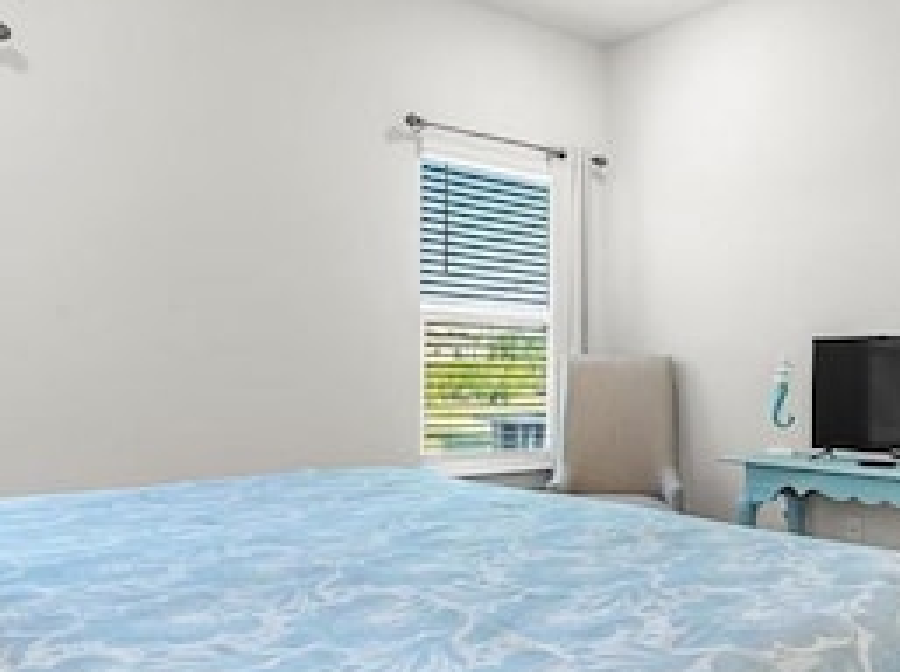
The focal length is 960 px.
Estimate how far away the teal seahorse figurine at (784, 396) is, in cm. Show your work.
Edge pixels: (782, 359), (784, 435)
Actual size: about 31.9 cm
Size in the image = sqrt((784 - 782)^2 + (435 - 359)^2) = 76 px
Depth = focal length * actual size / size in the image = 960 * 31.9 / 76 = 402.9 cm
